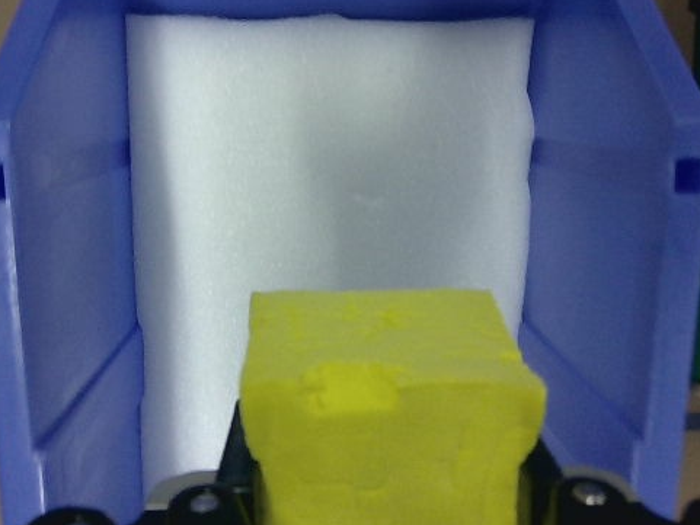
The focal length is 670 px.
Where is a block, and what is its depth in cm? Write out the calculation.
Pixel: (392, 402)
Edge pixels: (242, 415), (545, 415)
Apparent size = 545 - 242 = 303 px
Physical size ≈ 5.8 cm
Depth = focal length · physical size / apparent size = 670 · 5.8 / 303 = 12.8 cm
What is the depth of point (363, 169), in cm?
30.3
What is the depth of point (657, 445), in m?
0.205
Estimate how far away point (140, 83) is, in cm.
29.7
